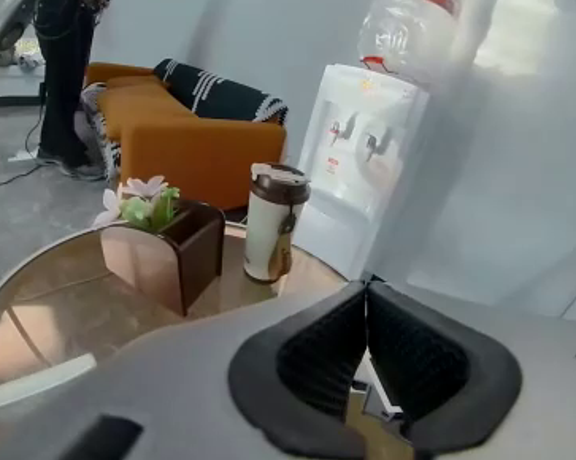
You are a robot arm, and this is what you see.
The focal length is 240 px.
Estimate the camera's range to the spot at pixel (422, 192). Its depth is about 0.767 metres.
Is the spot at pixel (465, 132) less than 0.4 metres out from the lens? No.
